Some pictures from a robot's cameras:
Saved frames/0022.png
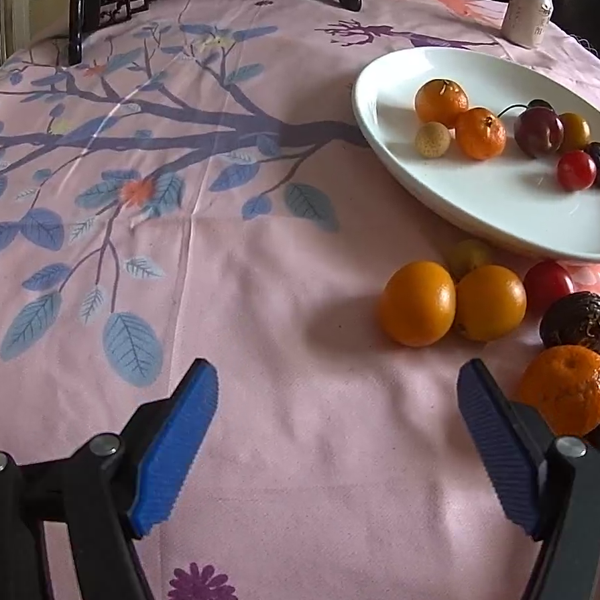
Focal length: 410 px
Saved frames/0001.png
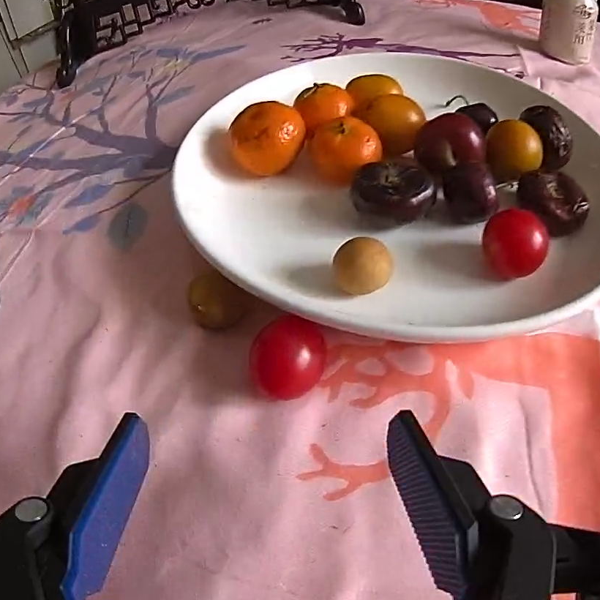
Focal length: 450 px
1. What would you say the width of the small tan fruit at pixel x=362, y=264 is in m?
0.025 m.
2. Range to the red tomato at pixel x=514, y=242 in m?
0.168 m.
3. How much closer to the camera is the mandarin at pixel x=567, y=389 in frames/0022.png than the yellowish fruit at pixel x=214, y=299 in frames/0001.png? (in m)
0.042 m.
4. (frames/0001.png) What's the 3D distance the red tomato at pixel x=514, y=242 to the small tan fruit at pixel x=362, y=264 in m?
0.067 m.
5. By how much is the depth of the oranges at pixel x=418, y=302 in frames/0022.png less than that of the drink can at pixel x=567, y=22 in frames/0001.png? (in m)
0.151 m.
